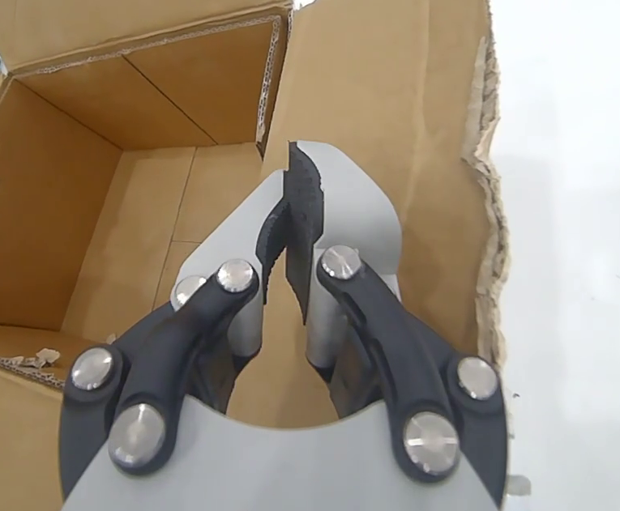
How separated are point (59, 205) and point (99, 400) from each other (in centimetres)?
40.5

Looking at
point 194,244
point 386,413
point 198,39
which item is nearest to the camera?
point 386,413

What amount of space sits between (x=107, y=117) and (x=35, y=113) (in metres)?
0.065

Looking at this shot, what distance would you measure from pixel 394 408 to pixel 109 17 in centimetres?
30.9

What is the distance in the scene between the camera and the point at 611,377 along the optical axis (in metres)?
0.260

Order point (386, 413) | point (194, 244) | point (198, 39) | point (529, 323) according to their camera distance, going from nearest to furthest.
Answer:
point (386, 413)
point (198, 39)
point (529, 323)
point (194, 244)

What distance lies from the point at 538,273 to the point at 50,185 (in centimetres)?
44.8

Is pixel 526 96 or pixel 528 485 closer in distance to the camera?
pixel 528 485

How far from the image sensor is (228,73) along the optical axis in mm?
277

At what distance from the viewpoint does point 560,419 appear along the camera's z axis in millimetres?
266

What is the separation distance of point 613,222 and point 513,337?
109 millimetres

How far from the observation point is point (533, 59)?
1.032ft

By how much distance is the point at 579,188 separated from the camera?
0.937ft

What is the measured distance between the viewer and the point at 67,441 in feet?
0.219

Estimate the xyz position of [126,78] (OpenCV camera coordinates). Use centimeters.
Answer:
(-15.7, -14.7, 29.9)

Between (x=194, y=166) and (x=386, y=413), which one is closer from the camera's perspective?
(x=386, y=413)

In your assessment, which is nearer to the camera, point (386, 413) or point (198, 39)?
point (386, 413)

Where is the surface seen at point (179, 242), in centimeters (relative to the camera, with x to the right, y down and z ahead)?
(-13.8, -1.3, 40.3)

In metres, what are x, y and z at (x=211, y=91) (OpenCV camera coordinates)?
(-0.085, -0.136, 0.306)

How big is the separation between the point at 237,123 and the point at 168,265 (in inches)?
6.30

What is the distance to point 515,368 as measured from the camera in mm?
281

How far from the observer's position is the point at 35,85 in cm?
32.5

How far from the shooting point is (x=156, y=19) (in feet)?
0.781
